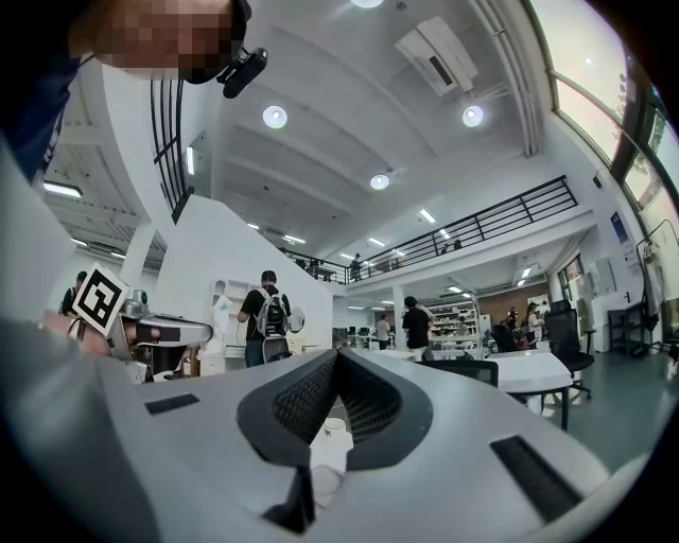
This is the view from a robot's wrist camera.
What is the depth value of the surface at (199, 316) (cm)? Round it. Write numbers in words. two hundred twenty-six centimetres
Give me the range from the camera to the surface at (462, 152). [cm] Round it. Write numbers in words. three hundred thirteen centimetres
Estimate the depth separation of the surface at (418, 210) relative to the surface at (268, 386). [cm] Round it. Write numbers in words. four hundred forty-six centimetres
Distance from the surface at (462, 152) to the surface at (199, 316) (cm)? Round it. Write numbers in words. seven hundred twenty centimetres
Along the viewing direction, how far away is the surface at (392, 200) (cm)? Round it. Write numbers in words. four hundred ninety-six centimetres
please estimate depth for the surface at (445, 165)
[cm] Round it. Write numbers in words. three hundred fifty-seven centimetres
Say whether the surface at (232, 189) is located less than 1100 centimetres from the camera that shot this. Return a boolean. true
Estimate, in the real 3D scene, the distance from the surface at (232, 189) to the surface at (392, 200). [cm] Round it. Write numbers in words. five hundred fifty-eight centimetres
